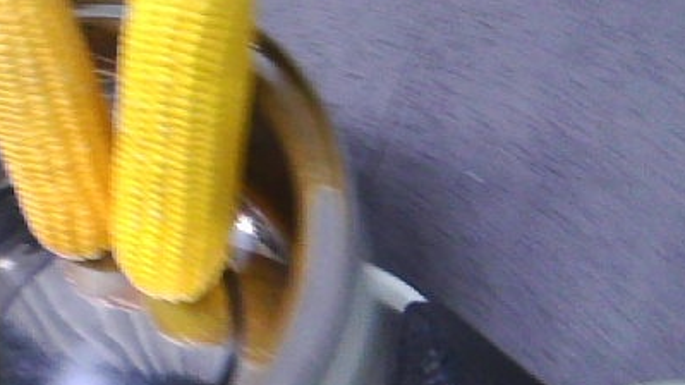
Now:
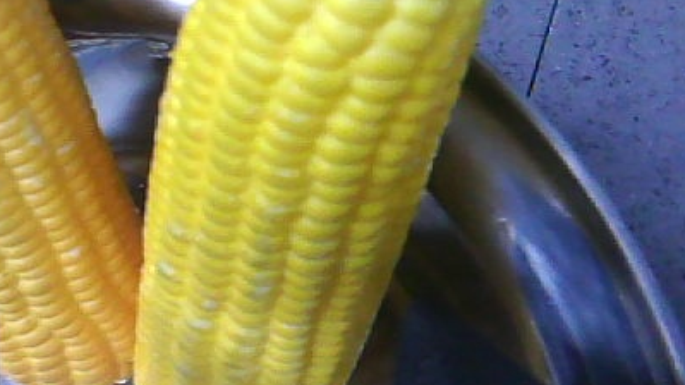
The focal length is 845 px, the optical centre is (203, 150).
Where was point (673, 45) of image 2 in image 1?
[470, 108]
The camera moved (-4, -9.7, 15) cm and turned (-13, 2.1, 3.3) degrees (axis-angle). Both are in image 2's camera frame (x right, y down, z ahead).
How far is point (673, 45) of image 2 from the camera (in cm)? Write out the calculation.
In image 1: (470, 108)
Lens distortion: small
Without the rotation = (470, 108) rotated by (13, -2.1, -3.3) degrees = (438, -103)
Parallax in x = 438 − 673 = -235 px
Pixels from centre = 438 − 203 = 235 px
Depth = (focal length × move right − pixels from centre × move ahead) ÷ parallax = (845 × (-4) − 235 × 15) ÷ (-235) = (-3380 − 3525) ÷ (-235) = -6905 ÷ (-235) = 29.4 cm
